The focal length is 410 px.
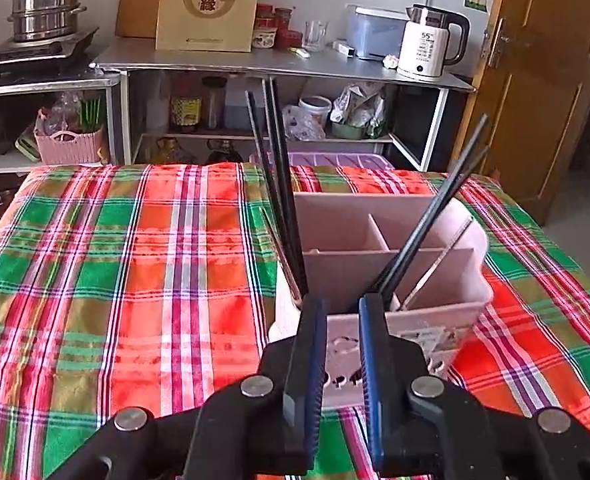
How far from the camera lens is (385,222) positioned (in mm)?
326

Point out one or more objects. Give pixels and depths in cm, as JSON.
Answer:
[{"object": "steamer pot", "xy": [48, 7], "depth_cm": 93.8}, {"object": "pink divided utensil holder", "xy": [338, 276], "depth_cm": 29.0}, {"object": "worktop", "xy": [118, 267], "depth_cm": 41.0}, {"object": "wooden door", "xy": [559, 0], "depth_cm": 110.2}, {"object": "paper bag", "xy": [208, 0], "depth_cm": 108.6}, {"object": "white kettle", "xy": [432, 43], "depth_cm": 111.6}]

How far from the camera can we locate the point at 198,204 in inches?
20.41

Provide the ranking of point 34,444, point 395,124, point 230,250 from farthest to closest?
point 395,124 → point 230,250 → point 34,444

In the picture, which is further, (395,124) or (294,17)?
(395,124)

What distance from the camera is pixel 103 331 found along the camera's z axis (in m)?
0.342

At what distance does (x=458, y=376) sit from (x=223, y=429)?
325 millimetres

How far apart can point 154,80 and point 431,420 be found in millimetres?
1455

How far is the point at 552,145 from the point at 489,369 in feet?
5.473

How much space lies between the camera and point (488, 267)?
0.478m

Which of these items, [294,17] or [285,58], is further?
[294,17]

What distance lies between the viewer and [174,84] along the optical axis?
1340 mm

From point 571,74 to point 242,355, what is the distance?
1.757 meters

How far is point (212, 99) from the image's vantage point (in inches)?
56.44

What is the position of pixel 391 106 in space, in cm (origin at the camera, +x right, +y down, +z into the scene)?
(39.4, -55.1, 160.6)

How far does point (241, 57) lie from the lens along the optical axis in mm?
1182

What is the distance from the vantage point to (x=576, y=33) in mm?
1222

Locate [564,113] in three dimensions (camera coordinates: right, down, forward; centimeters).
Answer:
(118.7, -54.3, 147.4)
